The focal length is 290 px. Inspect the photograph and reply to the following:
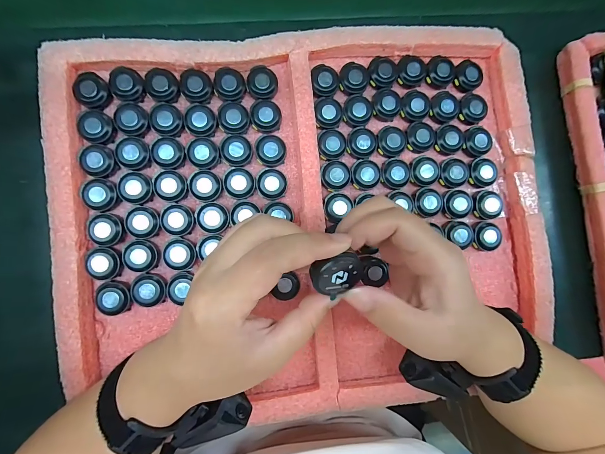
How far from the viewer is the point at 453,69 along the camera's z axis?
0.30 m

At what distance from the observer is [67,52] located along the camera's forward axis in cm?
25.5

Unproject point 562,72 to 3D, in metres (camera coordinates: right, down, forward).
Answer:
(0.300, -0.178, 0.334)

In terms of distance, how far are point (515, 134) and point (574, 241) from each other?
15.7 centimetres

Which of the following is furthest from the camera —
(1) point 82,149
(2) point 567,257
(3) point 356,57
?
(2) point 567,257

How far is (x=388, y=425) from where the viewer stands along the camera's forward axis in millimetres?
343

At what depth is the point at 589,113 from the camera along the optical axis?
311 millimetres

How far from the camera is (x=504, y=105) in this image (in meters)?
0.30

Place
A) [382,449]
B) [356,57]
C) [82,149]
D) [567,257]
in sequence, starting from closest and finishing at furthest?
[382,449], [82,149], [356,57], [567,257]

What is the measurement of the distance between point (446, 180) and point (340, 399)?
0.778 feet

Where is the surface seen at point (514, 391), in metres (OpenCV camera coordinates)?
(0.156, 0.121, 0.212)

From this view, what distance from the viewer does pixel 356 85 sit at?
28.4 centimetres

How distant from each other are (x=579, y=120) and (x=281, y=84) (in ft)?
1.07

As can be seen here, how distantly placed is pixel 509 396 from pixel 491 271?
4.99 inches

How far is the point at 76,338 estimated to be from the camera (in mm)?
248

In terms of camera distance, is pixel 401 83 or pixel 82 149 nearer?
pixel 82 149

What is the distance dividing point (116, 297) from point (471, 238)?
0.34 metres

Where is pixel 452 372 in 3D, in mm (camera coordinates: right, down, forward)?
(124, 120, 238)

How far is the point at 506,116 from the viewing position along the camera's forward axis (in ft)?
0.98

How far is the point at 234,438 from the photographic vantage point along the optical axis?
316 mm

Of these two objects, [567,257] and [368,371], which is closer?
[368,371]

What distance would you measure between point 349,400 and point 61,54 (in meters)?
0.41

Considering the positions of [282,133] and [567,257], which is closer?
[282,133]
